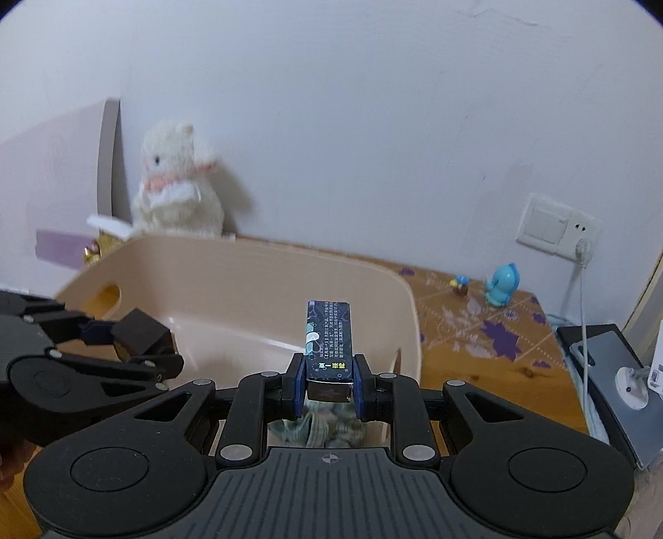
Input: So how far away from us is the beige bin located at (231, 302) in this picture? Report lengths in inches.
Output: 12.9
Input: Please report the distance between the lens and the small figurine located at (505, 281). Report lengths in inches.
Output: 16.7
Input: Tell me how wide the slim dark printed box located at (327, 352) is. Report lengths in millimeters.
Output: 19
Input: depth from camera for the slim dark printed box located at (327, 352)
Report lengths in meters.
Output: 0.128
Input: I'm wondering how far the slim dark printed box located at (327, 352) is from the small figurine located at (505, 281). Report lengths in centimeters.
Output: 40.6
